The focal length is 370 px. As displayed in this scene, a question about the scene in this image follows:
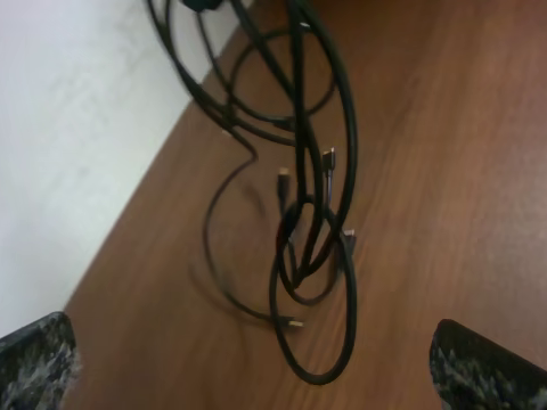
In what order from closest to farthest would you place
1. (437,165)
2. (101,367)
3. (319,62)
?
(437,165) < (101,367) < (319,62)

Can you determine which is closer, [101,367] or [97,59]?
[101,367]

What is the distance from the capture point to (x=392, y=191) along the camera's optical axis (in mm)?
446

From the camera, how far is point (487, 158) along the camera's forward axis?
0.42 meters

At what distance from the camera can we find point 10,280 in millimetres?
488

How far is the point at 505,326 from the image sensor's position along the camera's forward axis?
32.9 cm

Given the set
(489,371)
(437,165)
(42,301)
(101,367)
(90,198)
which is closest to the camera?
(489,371)

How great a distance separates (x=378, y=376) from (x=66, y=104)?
1.758 ft

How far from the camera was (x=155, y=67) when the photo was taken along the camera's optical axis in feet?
2.14

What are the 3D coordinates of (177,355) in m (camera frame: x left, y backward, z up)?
(0.116, -0.439, -0.182)

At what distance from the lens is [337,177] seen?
0.49m

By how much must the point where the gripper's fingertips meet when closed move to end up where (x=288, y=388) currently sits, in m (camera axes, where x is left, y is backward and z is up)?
(-0.020, -0.275, -0.151)

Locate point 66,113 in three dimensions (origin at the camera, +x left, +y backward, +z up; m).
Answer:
(0.303, -0.528, 0.135)

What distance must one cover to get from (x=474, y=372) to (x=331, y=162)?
0.42 m

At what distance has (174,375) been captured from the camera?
42.7cm

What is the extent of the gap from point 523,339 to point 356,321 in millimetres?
142

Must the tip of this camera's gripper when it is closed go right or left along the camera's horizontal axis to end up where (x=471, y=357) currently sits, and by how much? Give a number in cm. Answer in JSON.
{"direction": "right", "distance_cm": 4.8}

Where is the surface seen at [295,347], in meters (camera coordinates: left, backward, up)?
(-0.023, -0.390, -0.151)

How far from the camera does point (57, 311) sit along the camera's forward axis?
55.1 centimetres

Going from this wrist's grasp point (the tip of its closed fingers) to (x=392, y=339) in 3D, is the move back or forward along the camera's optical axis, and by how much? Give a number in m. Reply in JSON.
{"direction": "forward", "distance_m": 0.263}

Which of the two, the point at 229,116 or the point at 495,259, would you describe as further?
the point at 229,116

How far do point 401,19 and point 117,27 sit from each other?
18.17 inches

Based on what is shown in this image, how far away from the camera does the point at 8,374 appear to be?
6.7 cm

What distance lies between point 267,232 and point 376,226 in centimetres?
13.9

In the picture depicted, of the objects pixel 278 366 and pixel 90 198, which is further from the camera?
pixel 90 198

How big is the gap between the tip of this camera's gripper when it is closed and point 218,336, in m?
0.36

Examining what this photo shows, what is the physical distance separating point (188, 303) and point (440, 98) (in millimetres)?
424
